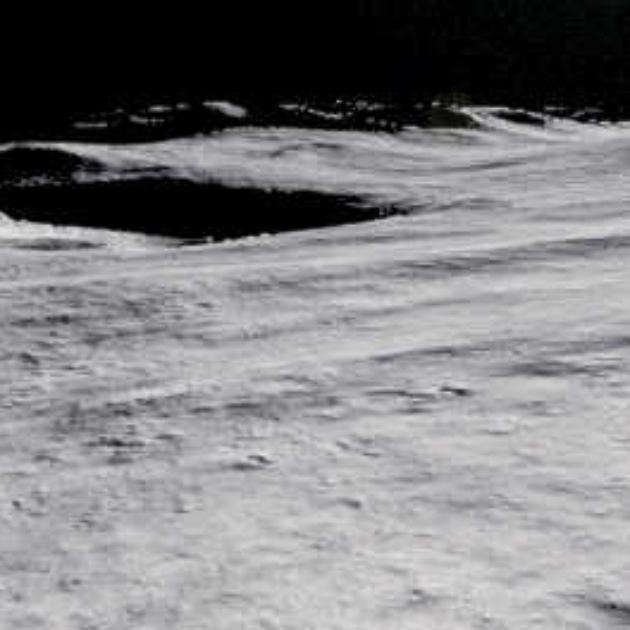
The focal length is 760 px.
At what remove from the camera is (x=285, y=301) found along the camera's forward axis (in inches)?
1826

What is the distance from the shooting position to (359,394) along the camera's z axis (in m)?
21.8

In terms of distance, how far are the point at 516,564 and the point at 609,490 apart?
2.73 meters

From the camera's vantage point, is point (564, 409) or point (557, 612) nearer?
point (557, 612)

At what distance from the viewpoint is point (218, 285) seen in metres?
53.8

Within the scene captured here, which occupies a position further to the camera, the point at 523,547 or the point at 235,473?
the point at 235,473

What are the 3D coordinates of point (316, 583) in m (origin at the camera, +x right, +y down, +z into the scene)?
(0.11, 3.63, 11.10)

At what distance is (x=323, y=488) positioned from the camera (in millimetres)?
14892

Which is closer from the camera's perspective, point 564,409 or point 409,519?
point 409,519

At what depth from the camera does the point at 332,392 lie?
22.7m

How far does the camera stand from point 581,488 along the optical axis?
12.6 metres

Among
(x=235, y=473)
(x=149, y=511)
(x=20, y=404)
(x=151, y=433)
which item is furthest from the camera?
(x=20, y=404)

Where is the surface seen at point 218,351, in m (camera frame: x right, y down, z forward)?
(-3.93, 1.44, 34.23)

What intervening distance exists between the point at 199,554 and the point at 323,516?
6.76ft

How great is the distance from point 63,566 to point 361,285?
37095 mm

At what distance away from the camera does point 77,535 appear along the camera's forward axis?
49.3 feet

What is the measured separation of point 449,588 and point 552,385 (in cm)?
998

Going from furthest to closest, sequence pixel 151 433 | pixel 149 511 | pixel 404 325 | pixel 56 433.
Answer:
pixel 404 325
pixel 56 433
pixel 151 433
pixel 149 511

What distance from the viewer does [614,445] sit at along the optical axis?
14207 mm

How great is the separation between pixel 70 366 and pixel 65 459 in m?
15.2

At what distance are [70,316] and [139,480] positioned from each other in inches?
1240

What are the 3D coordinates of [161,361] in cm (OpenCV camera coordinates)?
(-626, 180, 3395)

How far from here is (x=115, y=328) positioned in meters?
43.2
